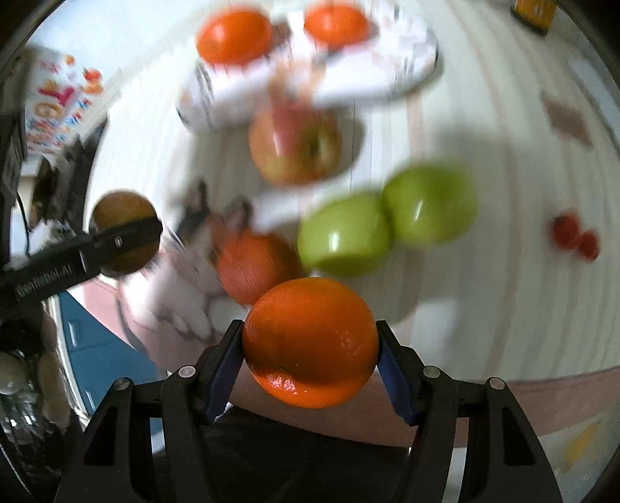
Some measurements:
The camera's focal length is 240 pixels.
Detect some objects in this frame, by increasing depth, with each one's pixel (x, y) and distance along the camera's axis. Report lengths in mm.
green apple: [435, 202]; 104 mm
green apple: [351, 235]; 120 mm
red apple: [291, 143]; 123 mm

